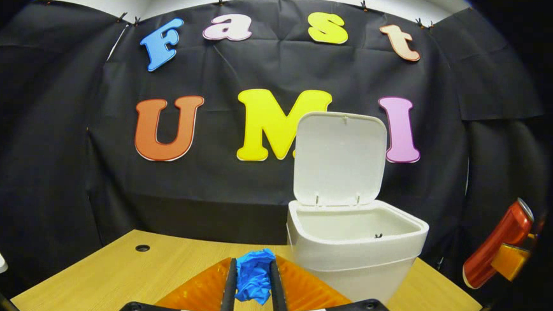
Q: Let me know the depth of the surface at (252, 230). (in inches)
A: 25.0 inches.
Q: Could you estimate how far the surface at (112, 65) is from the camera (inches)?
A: 24.6 inches.
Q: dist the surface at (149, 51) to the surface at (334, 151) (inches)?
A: 34.9 inches.
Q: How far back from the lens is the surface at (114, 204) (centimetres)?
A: 60.8 centimetres.
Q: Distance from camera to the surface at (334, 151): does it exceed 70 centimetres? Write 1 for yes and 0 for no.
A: 0
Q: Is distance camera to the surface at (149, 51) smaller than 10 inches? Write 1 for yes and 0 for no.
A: 0
